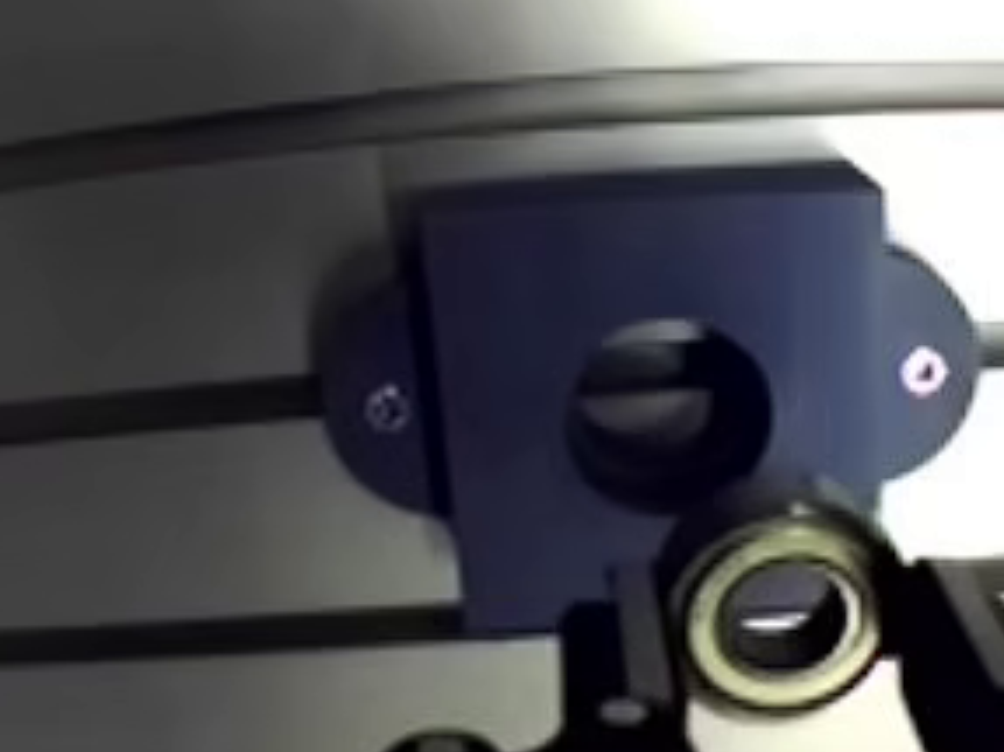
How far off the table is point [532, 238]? 2.4 cm
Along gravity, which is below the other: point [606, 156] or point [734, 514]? point [606, 156]
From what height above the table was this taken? 23.1 cm
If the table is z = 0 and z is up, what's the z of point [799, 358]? 2.5 cm
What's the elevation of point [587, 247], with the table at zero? 2.5 cm
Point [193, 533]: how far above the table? 0.0 cm
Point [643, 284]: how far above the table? 2.5 cm
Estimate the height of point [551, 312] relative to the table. 2.5 cm
